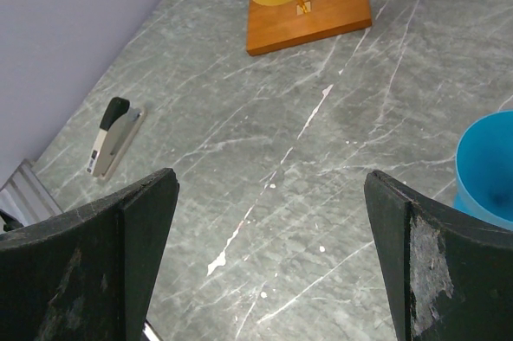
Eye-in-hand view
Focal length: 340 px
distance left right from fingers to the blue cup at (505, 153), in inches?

7.7 in to the right

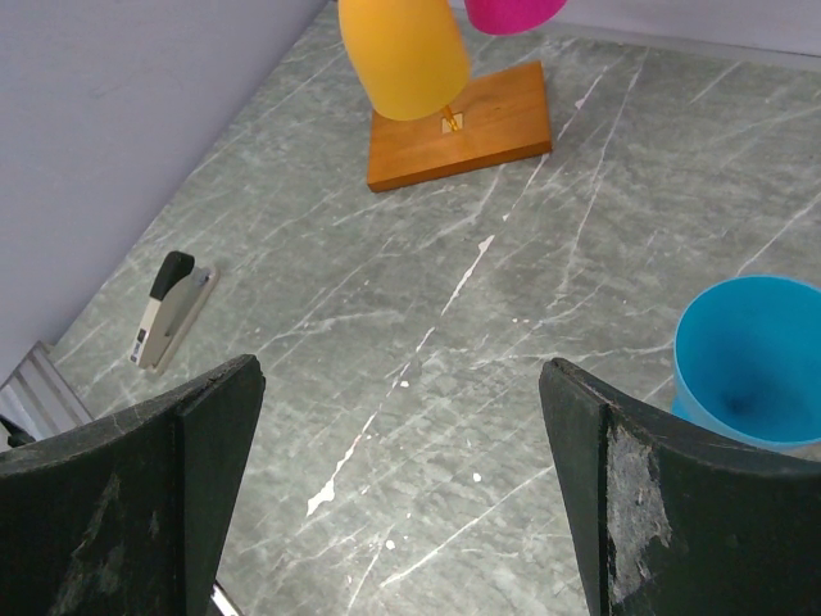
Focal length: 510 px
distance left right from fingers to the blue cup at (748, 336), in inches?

7.8 in to the right

